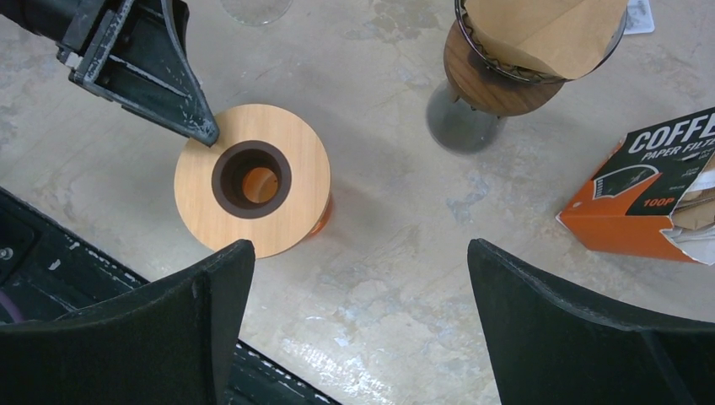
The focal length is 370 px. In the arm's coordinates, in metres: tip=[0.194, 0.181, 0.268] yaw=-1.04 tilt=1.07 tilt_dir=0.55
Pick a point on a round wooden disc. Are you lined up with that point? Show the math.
Round wooden disc: pixel (254, 121)
Spot straight below the gripper: (370, 263)
Offset right in the picture ~ -0.088 m
Offset up in the picture ~ 0.104 m
Picture right, in the arm's axes = (cos(yaw), sin(yaw)) = (cos(-1.04), sin(-1.04)) = (0.506, -0.862)
Picture up, in the arm's axes = (-sin(yaw), cos(yaw)) = (0.862, 0.506)
Move = offset right * picture right + offset up * picture up = -0.088 * (0.506, -0.862) + 0.104 * (0.862, 0.506) = (0.045, 0.128) m
New position = tip + move = (0.194, 0.181) + (0.045, 0.128) = (0.239, 0.309) m
Distance to move = sqrt(0.045**2 + 0.128**2) = 0.136 m
Lined up (within 0.02 m)? 0.136 >= 0.02, so no
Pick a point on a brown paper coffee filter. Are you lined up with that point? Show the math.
Brown paper coffee filter: pixel (545, 35)
Spot straight below the gripper: (370, 263)
Offset right in the picture ~ 0.105 m
Offset up in the picture ~ 0.124 m
Picture right, in the arm's axes = (cos(yaw), sin(yaw)) = (cos(-1.04), sin(-1.04)) = (0.506, -0.862)
Picture up, in the arm's axes = (-sin(yaw), cos(yaw)) = (0.862, 0.506)
Move = offset right * picture right + offset up * picture up = 0.105 * (0.506, -0.862) + 0.124 * (0.862, 0.506) = (0.160, -0.028) m
New position = tip + move = (0.194, 0.181) + (0.160, -0.028) = (0.354, 0.153) m
Distance to move = sqrt(0.160**2 + (-0.028)**2) = 0.162 m
Lined up (within 0.02 m)? 0.162 >= 0.02, so no
